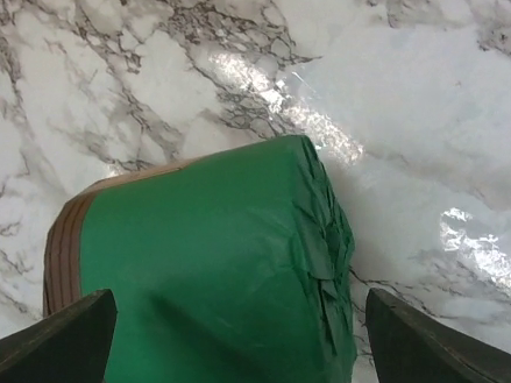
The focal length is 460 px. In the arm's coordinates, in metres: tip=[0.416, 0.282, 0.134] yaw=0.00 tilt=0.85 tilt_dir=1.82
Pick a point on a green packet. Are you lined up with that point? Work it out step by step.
Green packet: pixel (221, 252)
Going straight down, the gripper lands at: (242, 295)
Gap right in the image ~ -0.008 m
Gap up in the image ~ 0.015 m
Image right, in the arm's axes = (cos(yaw), sin(yaw)) = (cos(0.00), sin(0.00)) = (1.000, 0.000)
Image up, in the arm's axes = (-sin(yaw), cos(yaw)) = (0.000, 1.000)
Move = gap right * image right + gap up * image up = -0.008 * (1.000, 0.000) + 0.015 * (0.000, 1.000) = (-0.008, 0.015) m
New position = tip + move = (0.416, 0.282) + (-0.008, 0.015) = (0.408, 0.297) m
Distance to move = sqrt((-0.008)**2 + 0.015**2) = 0.017 m
Lined up (within 0.02 m)? 0.017 < 0.02, so yes
